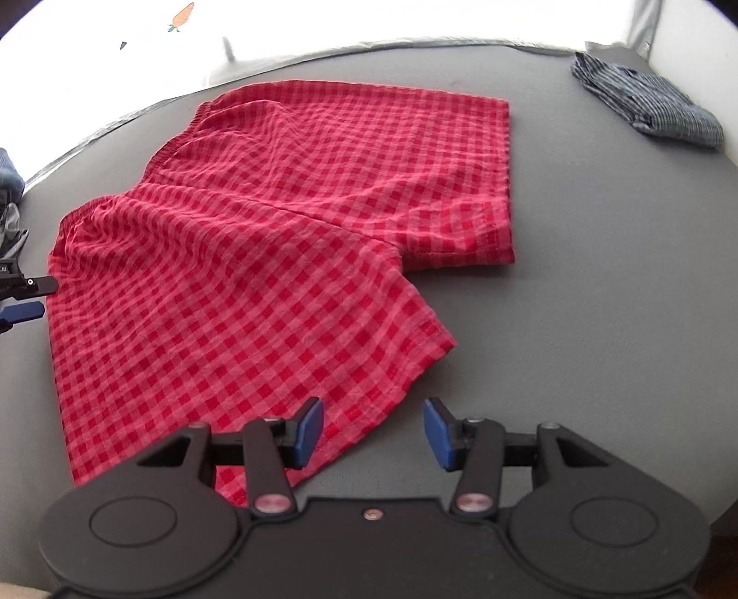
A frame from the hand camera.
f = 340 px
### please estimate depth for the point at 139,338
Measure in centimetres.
22.7 centimetres.

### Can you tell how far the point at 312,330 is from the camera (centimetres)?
21.8 centimetres.

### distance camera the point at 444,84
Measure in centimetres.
41.6 centimetres.

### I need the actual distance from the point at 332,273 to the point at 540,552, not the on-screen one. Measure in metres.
0.208 metres.

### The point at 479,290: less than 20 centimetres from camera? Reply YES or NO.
NO.

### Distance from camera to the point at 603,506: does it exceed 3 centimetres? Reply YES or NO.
YES.

